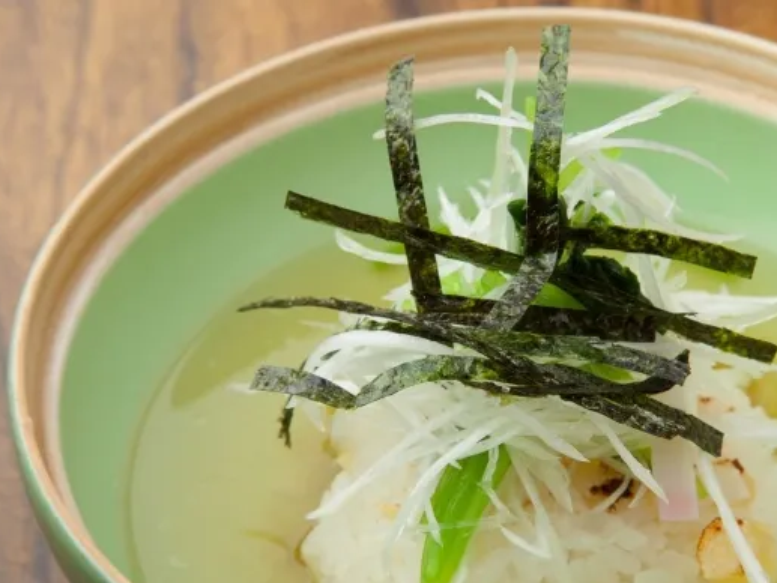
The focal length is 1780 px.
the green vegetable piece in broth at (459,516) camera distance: 10.3 in.
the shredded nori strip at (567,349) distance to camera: 10.0 in.
